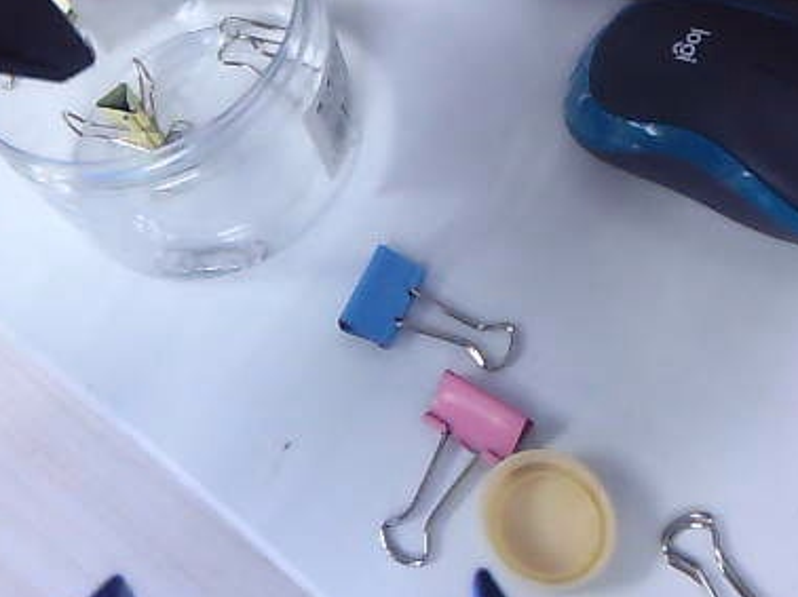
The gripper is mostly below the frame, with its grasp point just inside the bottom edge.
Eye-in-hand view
Question: Robot self-check: advance 20 centimetres in gripper direction; still short of the round yellowish cap? Write 1 for yes and 0 for no.
Answer: 0

Question: How far must you still advance to be level with the pink binder clip at column 463, row 414?
Answer: 12.6 centimetres

Question: Distance, please: fingertips to the blue binder clip at column 389, row 287.
Answer: 17.8 centimetres

Question: Figure out whether the pink binder clip at column 463, row 414 lies left or right of the hand.
Answer: Right

Question: Is the mouse on the left or right of the gripper as seen in the photo?
Answer: Right

